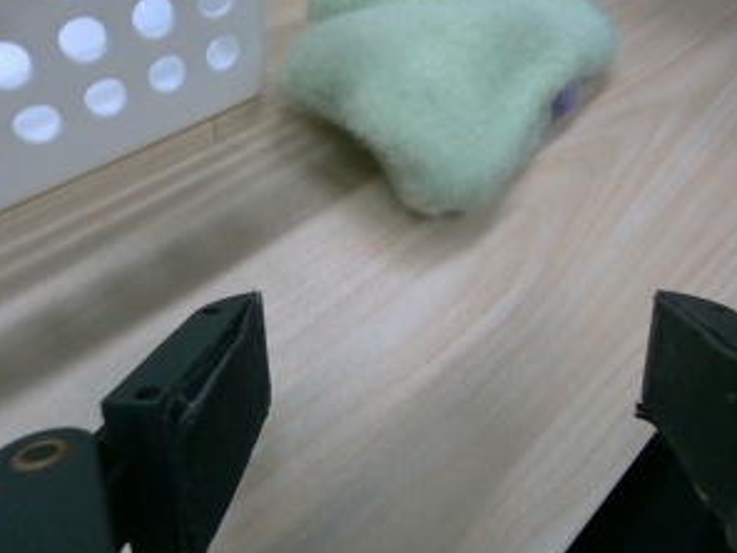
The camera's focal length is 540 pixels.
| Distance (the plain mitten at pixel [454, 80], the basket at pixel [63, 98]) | 0.089 m |
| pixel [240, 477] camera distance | 0.084 m |
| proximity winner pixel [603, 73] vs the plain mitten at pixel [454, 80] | The plain mitten at pixel [454, 80] |
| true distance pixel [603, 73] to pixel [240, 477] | 0.179 m |
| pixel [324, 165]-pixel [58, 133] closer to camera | Pixel [58, 133] |
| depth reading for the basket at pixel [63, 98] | 0.119 m |
